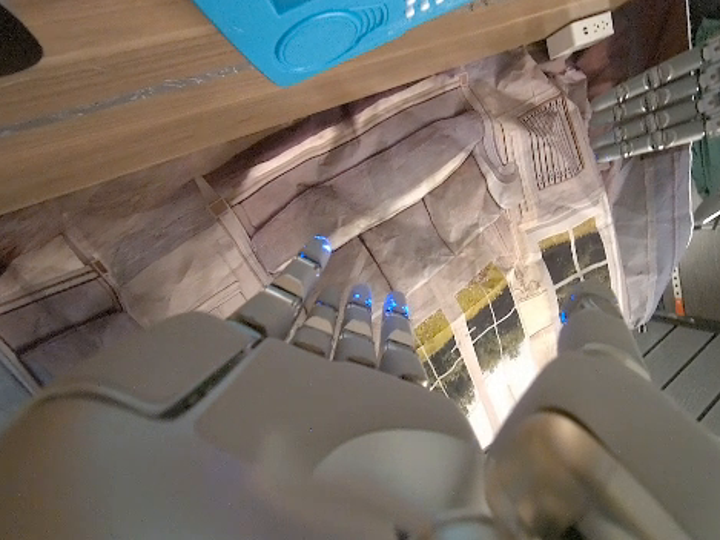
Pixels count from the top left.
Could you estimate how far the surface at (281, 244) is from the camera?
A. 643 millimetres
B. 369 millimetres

A

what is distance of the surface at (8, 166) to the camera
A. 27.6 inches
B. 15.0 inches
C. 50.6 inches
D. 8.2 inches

B

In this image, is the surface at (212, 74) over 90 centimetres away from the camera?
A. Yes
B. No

B

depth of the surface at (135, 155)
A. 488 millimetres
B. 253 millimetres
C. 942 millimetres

A

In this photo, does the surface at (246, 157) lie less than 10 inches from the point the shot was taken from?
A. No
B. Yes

A

